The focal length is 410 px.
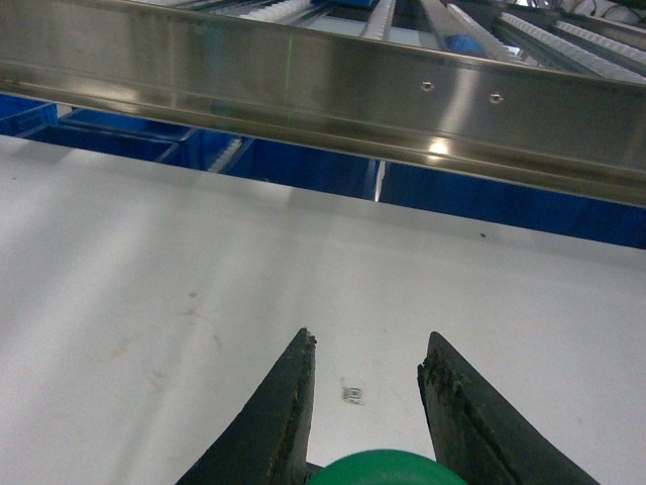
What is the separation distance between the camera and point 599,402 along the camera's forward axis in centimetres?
32.1

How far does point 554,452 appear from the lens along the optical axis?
0.07 meters

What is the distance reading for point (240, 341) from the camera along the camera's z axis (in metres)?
0.33

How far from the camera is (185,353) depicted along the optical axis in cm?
31.3

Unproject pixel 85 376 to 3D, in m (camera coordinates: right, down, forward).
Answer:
(-0.177, 0.091, 0.293)

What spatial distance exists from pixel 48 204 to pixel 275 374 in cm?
43.9

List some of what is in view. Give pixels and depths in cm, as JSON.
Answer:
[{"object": "green button", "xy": [389, 470], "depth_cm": 6.1}]

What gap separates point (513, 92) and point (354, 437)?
29.4 centimetres

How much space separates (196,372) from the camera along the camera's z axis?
0.30 meters

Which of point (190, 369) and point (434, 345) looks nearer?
point (434, 345)

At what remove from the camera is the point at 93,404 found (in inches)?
11.01

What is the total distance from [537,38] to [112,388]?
3.060ft

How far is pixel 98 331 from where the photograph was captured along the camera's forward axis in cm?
31.9

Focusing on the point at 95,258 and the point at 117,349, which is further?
the point at 95,258

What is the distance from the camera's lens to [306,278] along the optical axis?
379 mm

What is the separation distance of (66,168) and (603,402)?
57.6 centimetres

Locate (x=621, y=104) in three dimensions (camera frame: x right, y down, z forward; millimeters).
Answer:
(233, -117, 322)

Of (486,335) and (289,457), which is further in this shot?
(486,335)
